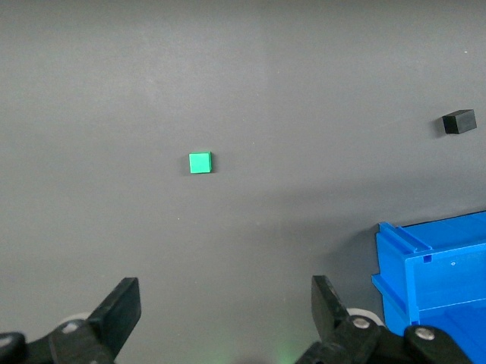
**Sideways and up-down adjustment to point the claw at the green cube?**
3.0 inches left, 3.0 inches up

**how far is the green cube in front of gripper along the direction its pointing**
15.6 inches

